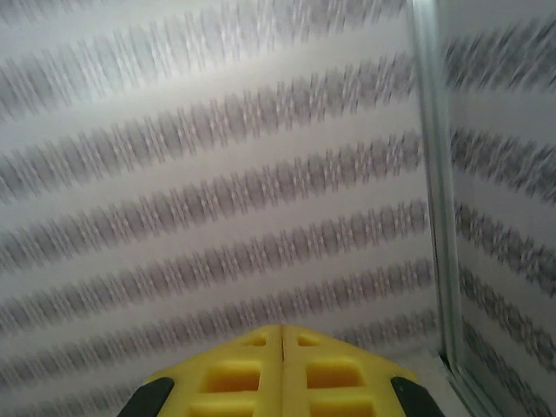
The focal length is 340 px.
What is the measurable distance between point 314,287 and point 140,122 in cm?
46.7

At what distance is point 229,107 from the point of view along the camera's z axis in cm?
59.3

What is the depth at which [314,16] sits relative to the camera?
1.812 ft

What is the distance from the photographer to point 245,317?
73.5 centimetres

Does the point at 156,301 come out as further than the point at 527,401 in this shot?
Yes

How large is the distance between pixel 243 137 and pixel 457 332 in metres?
0.617

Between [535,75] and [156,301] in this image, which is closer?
[535,75]

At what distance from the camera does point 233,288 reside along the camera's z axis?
711 mm

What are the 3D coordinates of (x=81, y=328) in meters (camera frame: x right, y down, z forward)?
(-0.418, 0.247, 0.718)

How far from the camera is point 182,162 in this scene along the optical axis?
2.029ft

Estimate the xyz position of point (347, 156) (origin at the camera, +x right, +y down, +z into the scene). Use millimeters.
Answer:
(129, -103, 633)

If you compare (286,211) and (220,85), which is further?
(286,211)

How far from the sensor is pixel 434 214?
663 mm

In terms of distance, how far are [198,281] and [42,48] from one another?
485mm

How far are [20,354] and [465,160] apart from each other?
0.961 metres

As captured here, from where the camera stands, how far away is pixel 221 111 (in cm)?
59.4

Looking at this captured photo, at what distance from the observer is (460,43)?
49.1 centimetres

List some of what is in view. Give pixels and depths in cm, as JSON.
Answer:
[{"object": "metal post", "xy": [432, 174], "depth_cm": 63.0}]
